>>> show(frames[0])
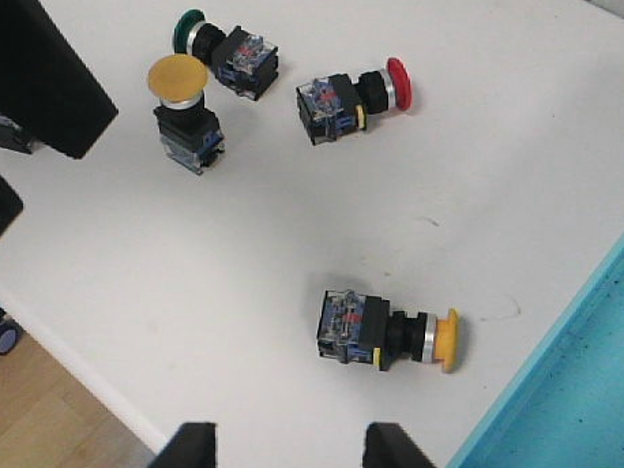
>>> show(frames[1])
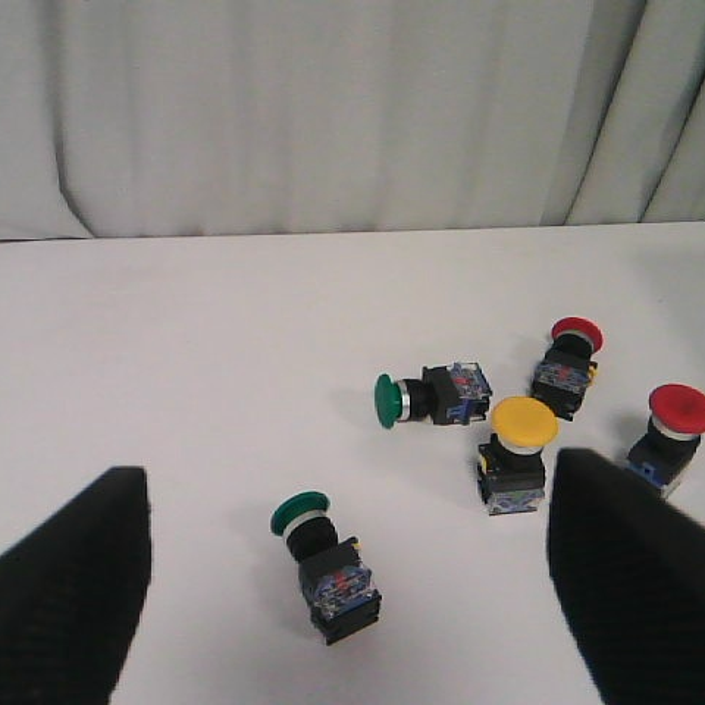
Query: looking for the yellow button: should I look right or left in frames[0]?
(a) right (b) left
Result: (b) left
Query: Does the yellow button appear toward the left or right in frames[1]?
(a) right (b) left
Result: (a) right
